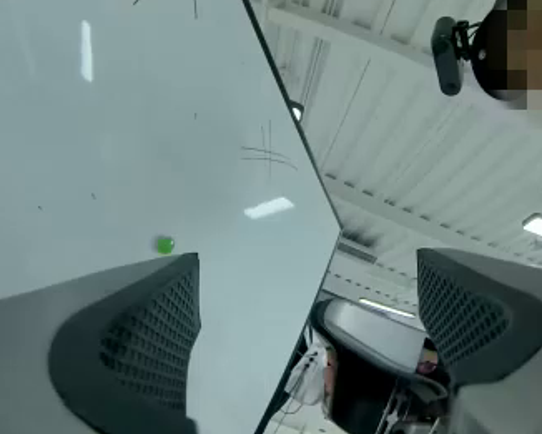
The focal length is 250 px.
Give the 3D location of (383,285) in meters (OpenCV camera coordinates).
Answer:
(2.076, 1.401, 4.687)

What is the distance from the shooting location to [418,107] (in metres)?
1.58

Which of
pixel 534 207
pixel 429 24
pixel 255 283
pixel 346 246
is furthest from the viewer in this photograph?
pixel 346 246

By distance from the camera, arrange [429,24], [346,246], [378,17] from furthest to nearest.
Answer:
[346,246] → [378,17] → [429,24]

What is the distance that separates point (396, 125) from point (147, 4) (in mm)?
2032

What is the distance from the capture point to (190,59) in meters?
0.39

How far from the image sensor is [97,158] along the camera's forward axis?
32.9 cm

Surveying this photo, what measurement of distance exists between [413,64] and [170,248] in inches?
63.21

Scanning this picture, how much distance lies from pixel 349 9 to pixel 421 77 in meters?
0.68

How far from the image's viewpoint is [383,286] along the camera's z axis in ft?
15.64

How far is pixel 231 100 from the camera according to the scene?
493 millimetres

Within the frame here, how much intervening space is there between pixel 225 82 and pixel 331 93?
1719 mm

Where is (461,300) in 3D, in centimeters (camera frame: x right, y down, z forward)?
(5.2, 2.8, 6.2)

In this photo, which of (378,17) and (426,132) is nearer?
(378,17)

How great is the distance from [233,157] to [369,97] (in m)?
1.68

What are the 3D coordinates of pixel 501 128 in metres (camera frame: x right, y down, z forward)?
(1.742, -0.545, 1.343)

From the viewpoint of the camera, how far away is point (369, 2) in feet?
3.62

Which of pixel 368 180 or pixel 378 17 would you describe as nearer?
pixel 378 17

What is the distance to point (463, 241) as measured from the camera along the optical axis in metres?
2.63

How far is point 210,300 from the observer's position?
0.56 metres

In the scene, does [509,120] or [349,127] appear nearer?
[509,120]

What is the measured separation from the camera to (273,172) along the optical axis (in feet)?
2.15

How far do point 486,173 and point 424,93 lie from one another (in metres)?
1.03
